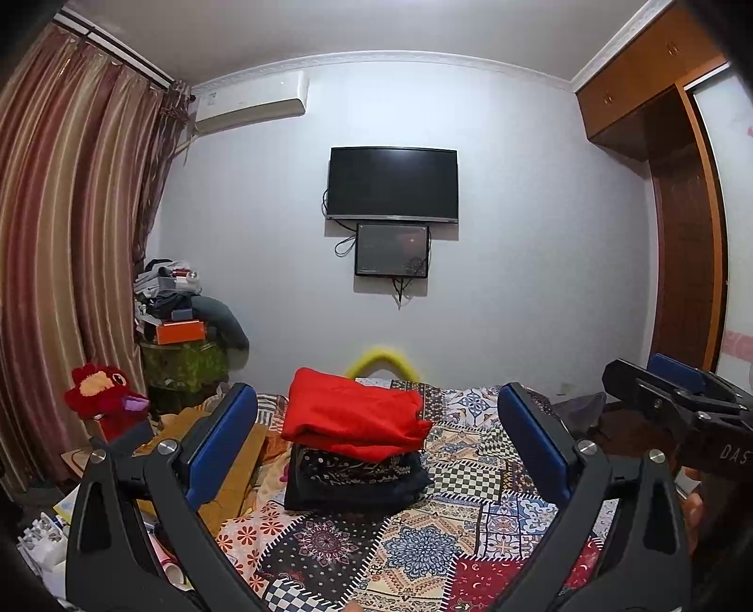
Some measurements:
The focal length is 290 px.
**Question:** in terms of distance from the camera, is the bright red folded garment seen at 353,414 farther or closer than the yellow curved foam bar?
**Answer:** closer

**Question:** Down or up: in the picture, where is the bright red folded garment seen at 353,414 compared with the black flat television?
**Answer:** down

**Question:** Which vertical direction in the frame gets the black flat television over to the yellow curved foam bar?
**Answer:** down

